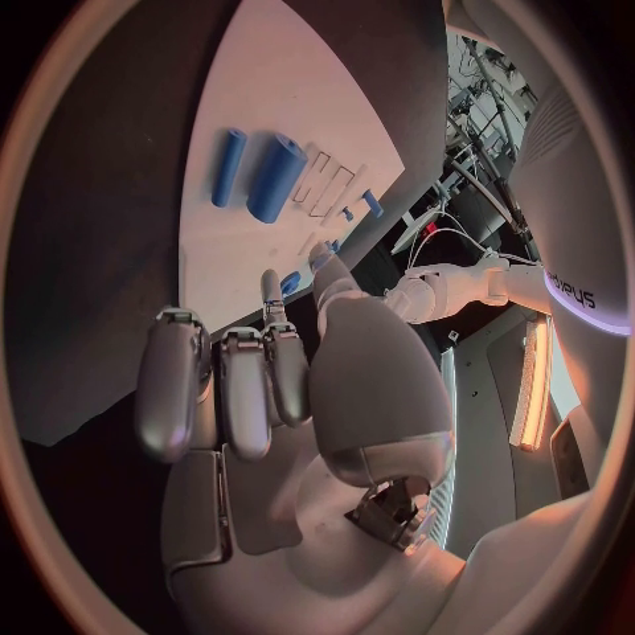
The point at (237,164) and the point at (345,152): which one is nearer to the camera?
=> the point at (237,164)
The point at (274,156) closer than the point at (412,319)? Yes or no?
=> yes
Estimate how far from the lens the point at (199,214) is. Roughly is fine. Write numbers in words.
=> thirteen centimetres
